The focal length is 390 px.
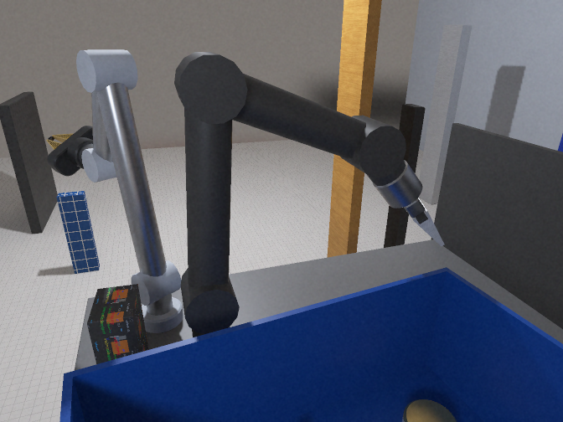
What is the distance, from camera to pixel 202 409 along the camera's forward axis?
0.57 meters

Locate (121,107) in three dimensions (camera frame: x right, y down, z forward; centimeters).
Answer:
(-29.0, -18.7, 72.3)

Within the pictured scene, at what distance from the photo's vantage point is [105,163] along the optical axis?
2.716 ft

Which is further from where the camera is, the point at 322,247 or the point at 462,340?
the point at 322,247

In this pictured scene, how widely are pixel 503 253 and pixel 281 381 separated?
2.327 ft

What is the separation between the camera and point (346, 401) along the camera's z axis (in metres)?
0.69

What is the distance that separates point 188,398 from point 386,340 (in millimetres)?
342

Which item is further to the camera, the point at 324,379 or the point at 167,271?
the point at 167,271

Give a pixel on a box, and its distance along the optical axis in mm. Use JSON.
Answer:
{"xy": [116, 323], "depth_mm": 646}

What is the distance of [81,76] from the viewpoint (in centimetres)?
71.3

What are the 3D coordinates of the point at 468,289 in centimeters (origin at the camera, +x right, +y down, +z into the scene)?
(31.0, 13.0, 63.9)

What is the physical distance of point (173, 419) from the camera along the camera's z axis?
0.55 meters

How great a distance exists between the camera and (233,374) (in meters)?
0.57

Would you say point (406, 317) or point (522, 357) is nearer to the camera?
point (522, 357)

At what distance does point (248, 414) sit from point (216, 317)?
15.7 cm

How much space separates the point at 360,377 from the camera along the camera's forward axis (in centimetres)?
69.4

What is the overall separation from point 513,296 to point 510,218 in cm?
20.1

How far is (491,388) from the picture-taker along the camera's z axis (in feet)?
2.06
